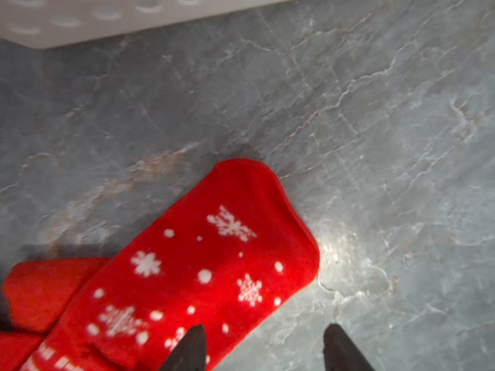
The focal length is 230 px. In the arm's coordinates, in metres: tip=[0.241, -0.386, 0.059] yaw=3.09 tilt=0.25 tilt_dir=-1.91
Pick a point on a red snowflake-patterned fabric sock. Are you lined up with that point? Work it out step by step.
Red snowflake-patterned fabric sock: at (223, 259)
Going straight down, the gripper lands at: (256, 299)
Error right in the image ≈ -0.016 m
Error up in the image ≈ 0.021 m
Image right, in the arm's axes = (cos(yaw), sin(yaw)) = (cos(3.09), sin(3.09)) = (-0.999, 0.052)
Image up, in the arm's axes = (-sin(yaw), cos(yaw)) = (-0.052, -0.999)
Move = error right × image right + error up × image up = -0.016 × (-0.999, 0.052) + 0.021 × (-0.052, -0.999) = (0.015, -0.022) m
Target = tip + move = (0.241, -0.386) + (0.015, -0.022) = (0.256, -0.408) m
Length of the move = √(0.015² + (-0.022)²) = 0.027 m
Lined up (within 0.02 m)? 0.027 ≥ 0.02, so no
